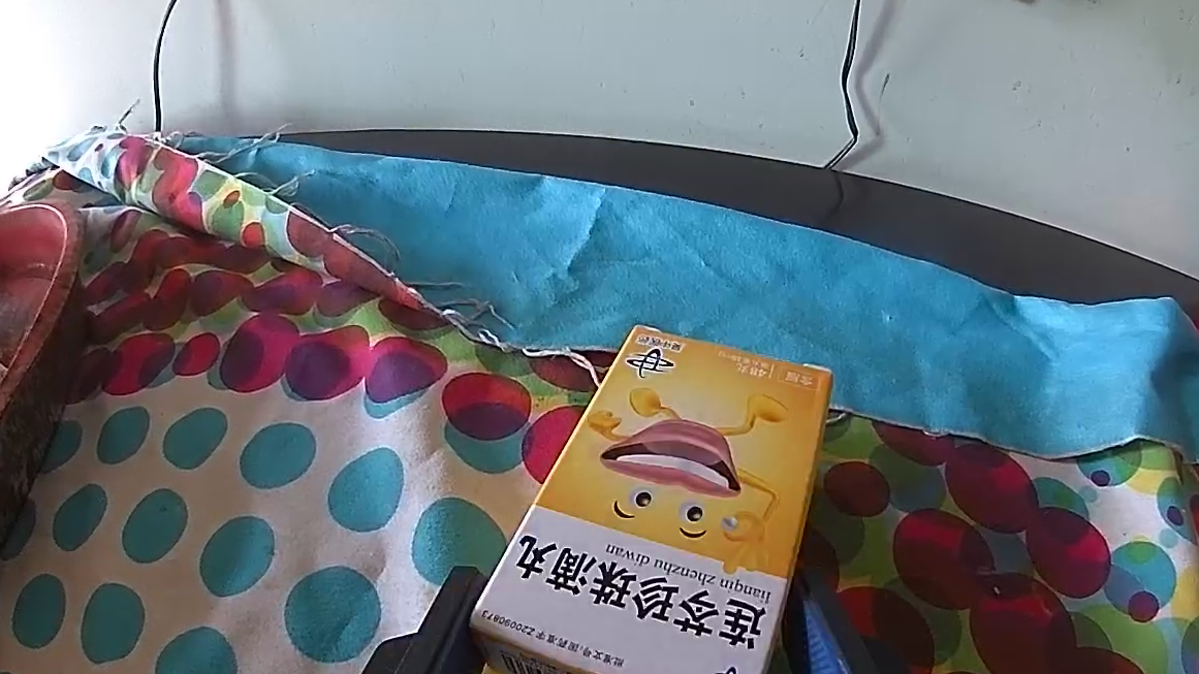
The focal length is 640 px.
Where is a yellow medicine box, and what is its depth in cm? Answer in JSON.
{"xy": [635, 595], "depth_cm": 10.5}
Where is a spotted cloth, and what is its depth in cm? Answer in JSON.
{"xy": [285, 446], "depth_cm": 16.2}
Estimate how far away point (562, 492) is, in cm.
12.0
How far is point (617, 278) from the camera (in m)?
0.217
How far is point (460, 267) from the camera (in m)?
0.217
